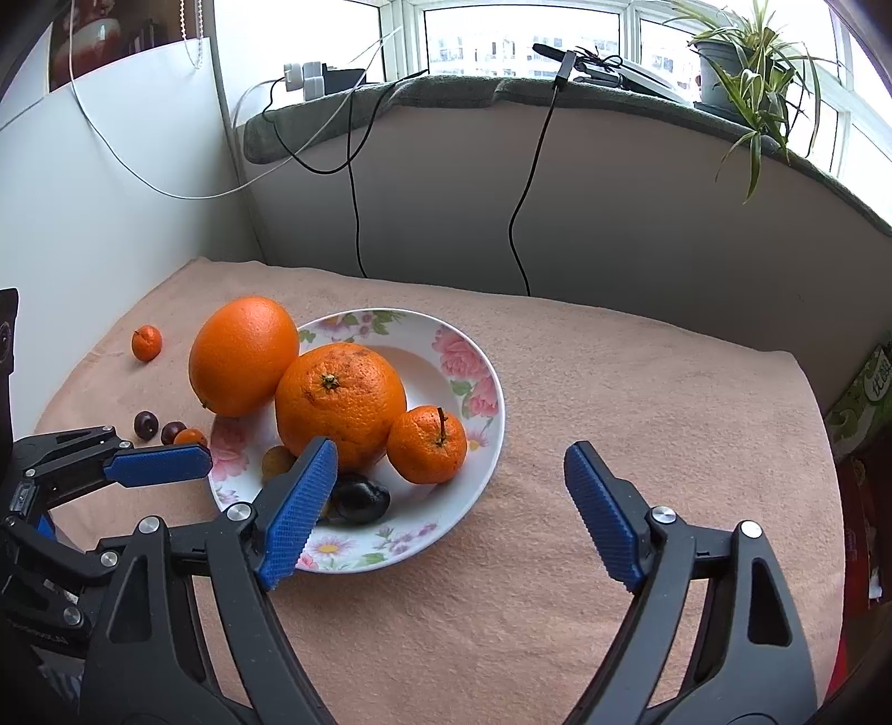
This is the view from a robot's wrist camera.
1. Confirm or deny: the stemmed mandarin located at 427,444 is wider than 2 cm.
yep
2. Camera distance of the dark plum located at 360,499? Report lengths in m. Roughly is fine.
0.15 m
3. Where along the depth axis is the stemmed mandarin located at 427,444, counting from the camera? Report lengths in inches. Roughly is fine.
6 in
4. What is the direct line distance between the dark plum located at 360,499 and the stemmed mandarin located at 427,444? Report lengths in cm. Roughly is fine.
4 cm
